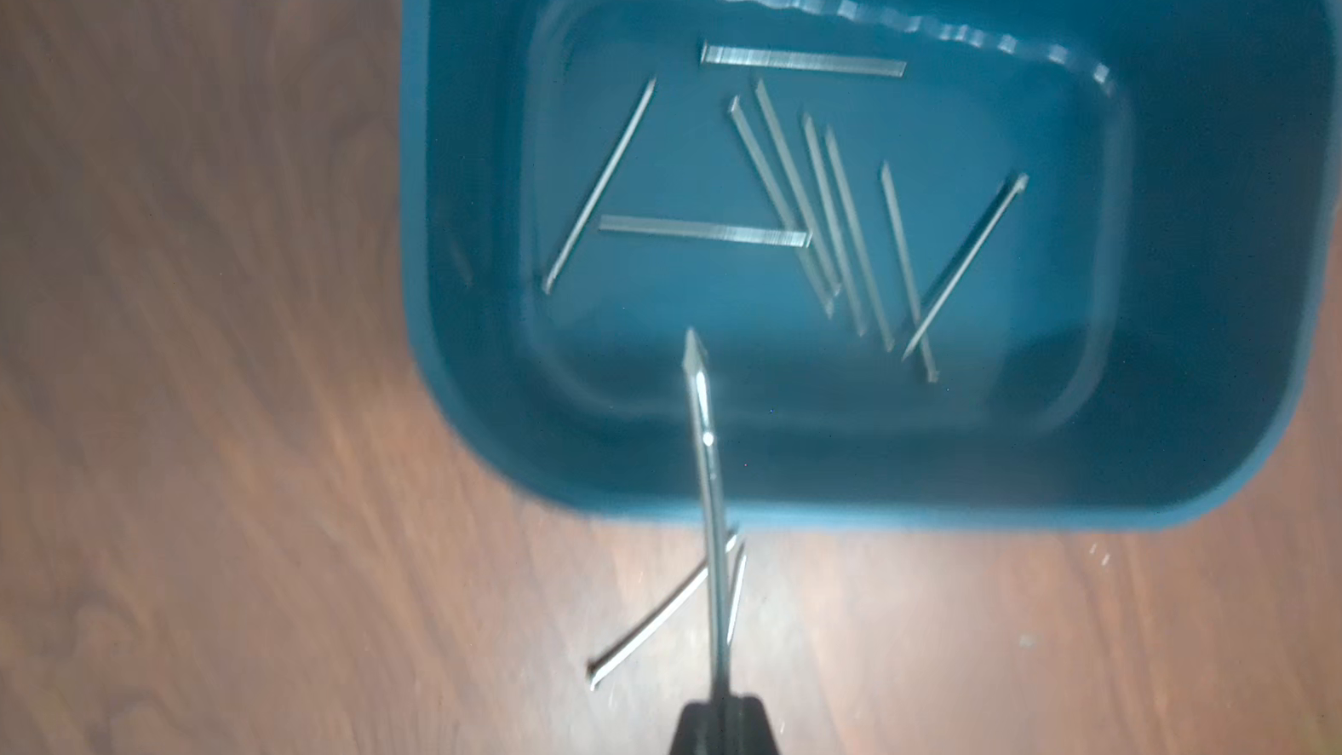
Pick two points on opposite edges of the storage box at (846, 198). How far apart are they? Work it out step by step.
Actual span ≈ 24.3 cm
Edge pixels: (401, 198), (1335, 198)
Apparent span = 1335 − 401 = 934 px
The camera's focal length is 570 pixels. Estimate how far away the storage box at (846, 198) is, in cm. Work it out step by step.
Depth = focal length × actual span ÷ apparent span = 570 × 24.3 ÷ 934 = 14.8 cm
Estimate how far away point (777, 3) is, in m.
0.190
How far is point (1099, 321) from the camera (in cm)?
21.7
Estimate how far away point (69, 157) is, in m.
0.166
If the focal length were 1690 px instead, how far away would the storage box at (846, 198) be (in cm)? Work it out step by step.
Depth = focal length × actual span ÷ apparent span = 1690 × 24.3 ÷ 934 = 44.0 cm
